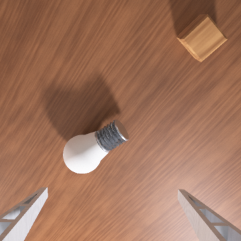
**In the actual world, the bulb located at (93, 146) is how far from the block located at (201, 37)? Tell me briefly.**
I'd say 5.5 in.

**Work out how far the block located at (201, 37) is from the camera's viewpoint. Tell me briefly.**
Depth: 7.8 in.

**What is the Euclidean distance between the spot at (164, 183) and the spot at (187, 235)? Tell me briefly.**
Somewhere around 3.6 in.

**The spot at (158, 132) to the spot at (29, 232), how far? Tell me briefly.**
About 9.5 in, straight-line.

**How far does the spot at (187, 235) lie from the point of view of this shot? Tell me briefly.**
The depth is 12.7 in.

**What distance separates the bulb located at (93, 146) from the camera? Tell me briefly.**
I'd estimate 9.3 in.

